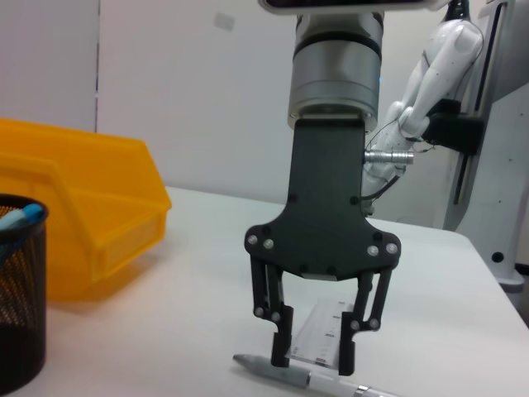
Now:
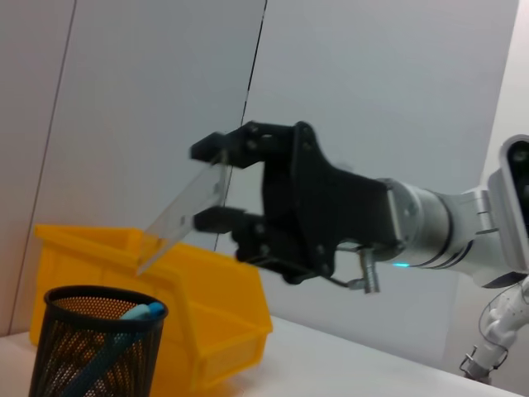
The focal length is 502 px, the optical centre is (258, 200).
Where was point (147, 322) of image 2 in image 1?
[25, 229]
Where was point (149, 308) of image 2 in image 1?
[24, 213]
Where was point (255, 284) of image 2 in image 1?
[145, 160]
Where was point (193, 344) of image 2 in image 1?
[86, 237]
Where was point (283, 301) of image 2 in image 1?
[178, 170]
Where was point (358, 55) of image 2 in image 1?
out of view
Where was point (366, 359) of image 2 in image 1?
[266, 214]
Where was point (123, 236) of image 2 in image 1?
out of view
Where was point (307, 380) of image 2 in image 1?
[212, 245]
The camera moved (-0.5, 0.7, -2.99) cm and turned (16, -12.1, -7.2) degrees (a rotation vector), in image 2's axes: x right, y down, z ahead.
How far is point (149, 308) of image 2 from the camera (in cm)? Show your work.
Match in image 1: (24, 213)
Lens distortion: small
Without the rotation = (24, 213) rotated by (-16, 12.1, 7.2) degrees = (129, 329)
Parallax in y = 329 − 308 = 21 px
Pixels from centre = 329 − 200 = 129 px
Depth = (focal length × move down − pixels from centre × move ahead) / parallax = (502 × 0.7 − 129 × (-2.99)) / 21 = (351.4 − (-385.71)) / 21 = 737.11 / 21 = 35.1 cm
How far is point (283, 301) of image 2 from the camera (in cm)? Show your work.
Match in image 1: (178, 170)
Lens distortion: small
Without the rotation = (178, 170) rotated by (-16, 12.1, 7.2) degrees = (280, 308)
Parallax in y = 308 − 301 = 7 px, too small to triangulate
Depth ≈ 84.8 cm
